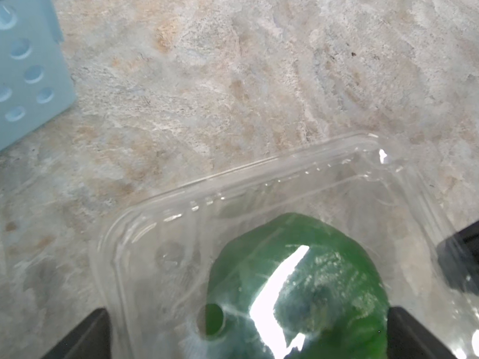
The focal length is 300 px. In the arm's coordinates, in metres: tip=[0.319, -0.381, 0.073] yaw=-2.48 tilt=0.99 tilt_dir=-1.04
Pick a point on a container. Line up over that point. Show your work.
Container: pixel (343, 181)
Where the gripper would land: (248, 318)
Offset right in the picture ≈ 0.076 m
Offset up in the picture ≈ 0.078 m
Picture right, in the arm's axes = (cos(yaw), sin(yaw)) = (cos(-2.48), sin(-2.48)) = (-0.789, -0.614)
Picture up, in the arm's axes = (-sin(yaw), cos(yaw)) = (0.614, -0.789)
Move = offset right × picture right + offset up × picture up = 0.076 × (-0.789, -0.614) + 0.078 × (0.614, -0.789) = (-0.012, -0.108) m
Target = tip + move = (0.319, -0.381) + (-0.012, -0.108) = (0.307, -0.489) m
Length of the move = √((-0.012)² + (-0.108)²) = 0.109 m
Lined up before the move (within 0.02 m)? 0.109 ≥ 0.02, so no
